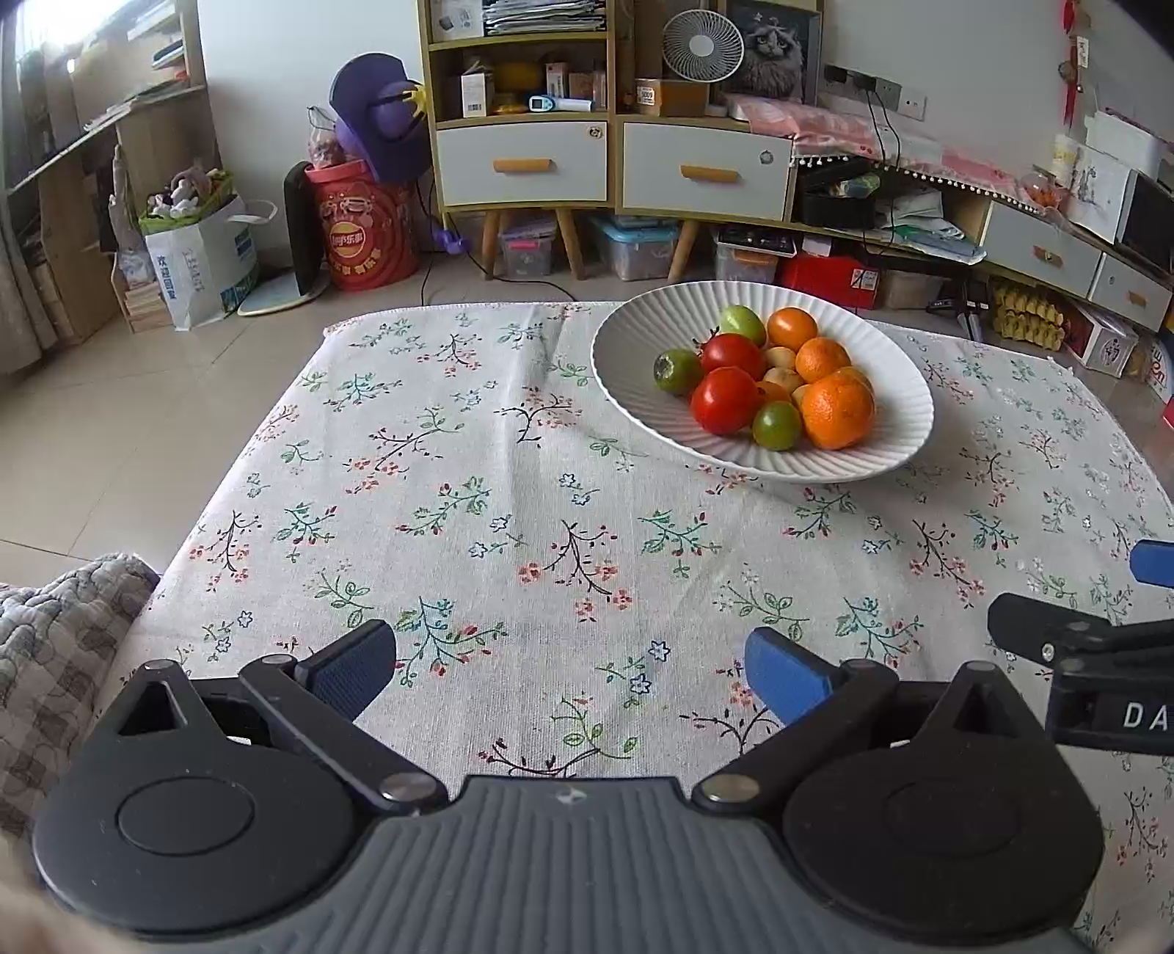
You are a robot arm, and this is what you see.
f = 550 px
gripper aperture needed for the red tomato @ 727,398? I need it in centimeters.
About 3.3 centimeters.
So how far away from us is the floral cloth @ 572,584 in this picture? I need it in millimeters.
253 millimeters or so.
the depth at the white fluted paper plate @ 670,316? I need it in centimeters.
I'd say 36.1 centimeters.
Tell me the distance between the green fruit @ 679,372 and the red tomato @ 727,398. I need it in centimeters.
That's roughly 3.9 centimeters.
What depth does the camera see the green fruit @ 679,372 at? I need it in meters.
Depth: 0.300 meters.
